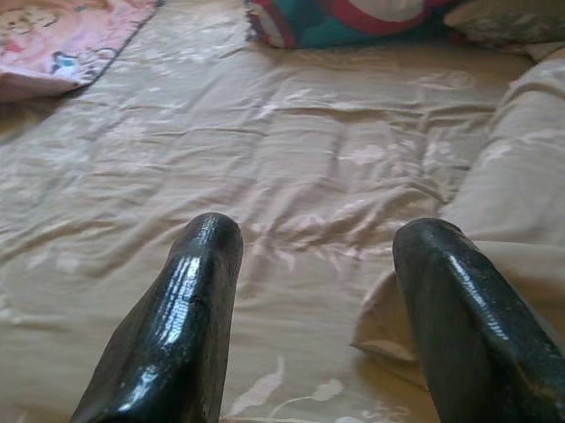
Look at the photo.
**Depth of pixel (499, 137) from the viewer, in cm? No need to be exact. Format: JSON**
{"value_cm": 53}

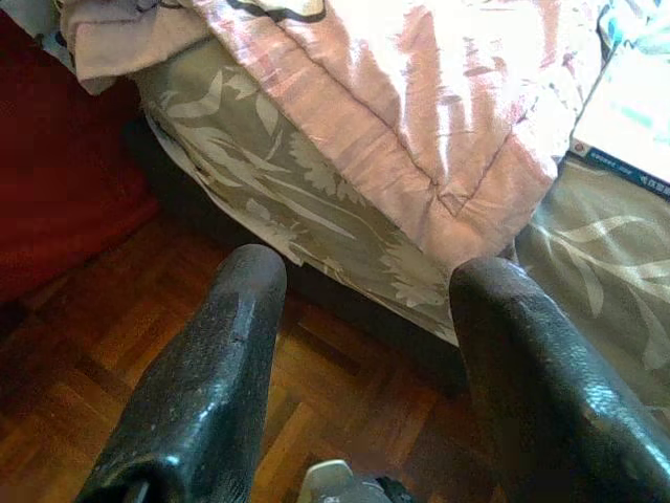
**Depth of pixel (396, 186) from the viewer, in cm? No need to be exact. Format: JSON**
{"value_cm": 34}

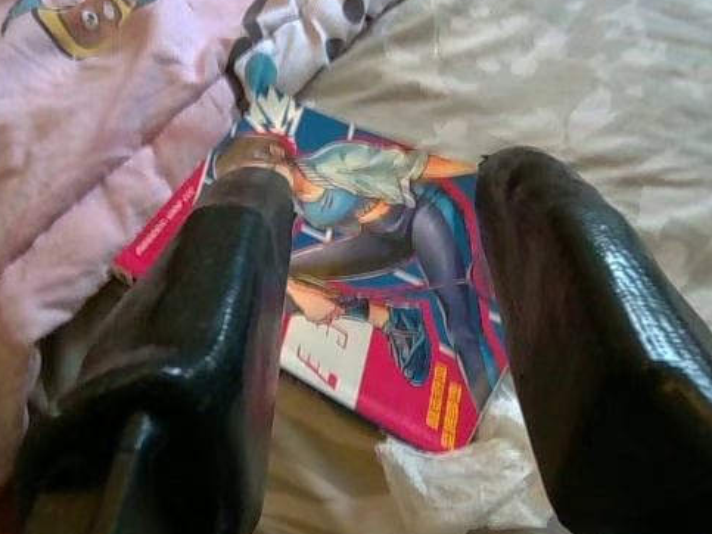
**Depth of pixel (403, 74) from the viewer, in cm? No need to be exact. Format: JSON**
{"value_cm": 38}

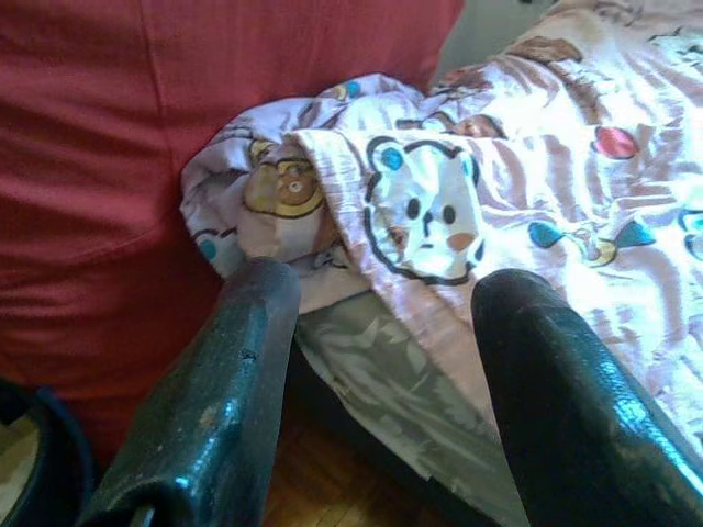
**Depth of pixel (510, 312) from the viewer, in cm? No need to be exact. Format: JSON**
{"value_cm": 8}

